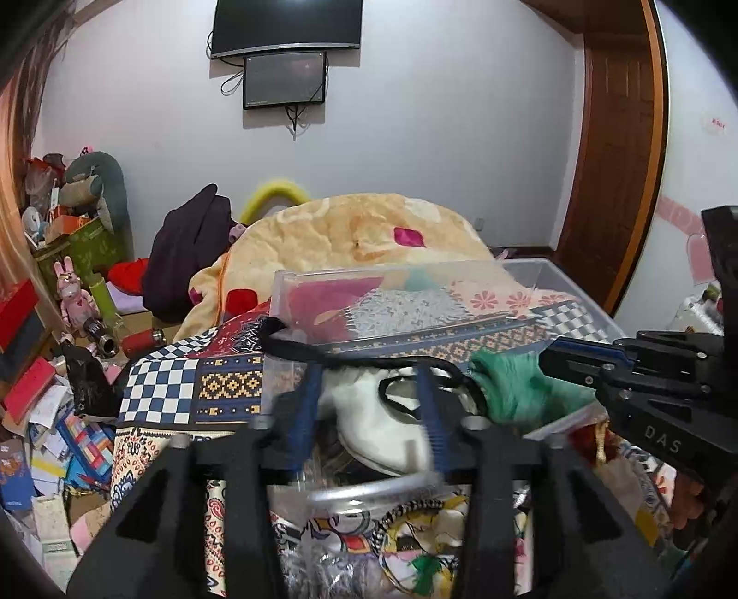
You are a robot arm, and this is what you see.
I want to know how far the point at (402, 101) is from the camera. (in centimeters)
Maybe 124.5 centimeters.
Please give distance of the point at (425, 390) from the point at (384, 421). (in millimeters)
Around 76 millimeters.
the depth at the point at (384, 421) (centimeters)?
I'd say 15.8 centimeters.
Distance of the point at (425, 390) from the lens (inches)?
Estimated at 3.7 inches.
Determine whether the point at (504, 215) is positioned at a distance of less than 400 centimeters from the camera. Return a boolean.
True
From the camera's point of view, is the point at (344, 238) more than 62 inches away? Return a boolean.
False
